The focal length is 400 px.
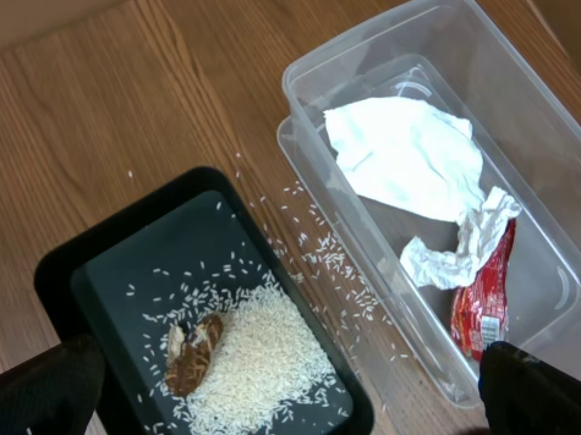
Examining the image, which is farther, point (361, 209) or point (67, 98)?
point (67, 98)

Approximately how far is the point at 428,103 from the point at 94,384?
421mm

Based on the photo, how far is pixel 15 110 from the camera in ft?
1.373

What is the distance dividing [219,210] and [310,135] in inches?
5.07

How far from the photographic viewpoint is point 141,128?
417 millimetres

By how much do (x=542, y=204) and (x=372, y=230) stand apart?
0.223m

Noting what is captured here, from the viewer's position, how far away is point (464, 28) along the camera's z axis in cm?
36.0

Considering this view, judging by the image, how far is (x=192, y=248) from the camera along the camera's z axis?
0.383 meters

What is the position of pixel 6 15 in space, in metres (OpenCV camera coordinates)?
(-0.292, -0.209, 0.408)

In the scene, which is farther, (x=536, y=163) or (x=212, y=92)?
(x=212, y=92)

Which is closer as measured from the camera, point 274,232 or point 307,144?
point 307,144

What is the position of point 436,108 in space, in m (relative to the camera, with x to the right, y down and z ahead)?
(0.150, -0.113, 0.407)

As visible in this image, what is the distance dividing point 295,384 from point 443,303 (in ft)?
0.512

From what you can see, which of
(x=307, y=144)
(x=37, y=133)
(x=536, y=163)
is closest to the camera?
(x=307, y=144)

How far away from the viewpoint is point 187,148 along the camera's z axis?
1.353 feet

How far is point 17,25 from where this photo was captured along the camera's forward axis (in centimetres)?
42.1

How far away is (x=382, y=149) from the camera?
1.289 feet

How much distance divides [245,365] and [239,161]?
198 mm

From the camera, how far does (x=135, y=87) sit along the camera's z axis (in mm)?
429

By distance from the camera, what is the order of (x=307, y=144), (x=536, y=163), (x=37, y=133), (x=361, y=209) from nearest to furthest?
(x=361, y=209), (x=307, y=144), (x=536, y=163), (x=37, y=133)

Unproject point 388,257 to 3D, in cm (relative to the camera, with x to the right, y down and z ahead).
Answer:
(7.3, 3.0, 29.5)

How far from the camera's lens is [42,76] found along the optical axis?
43.0cm

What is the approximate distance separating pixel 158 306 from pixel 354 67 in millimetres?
288
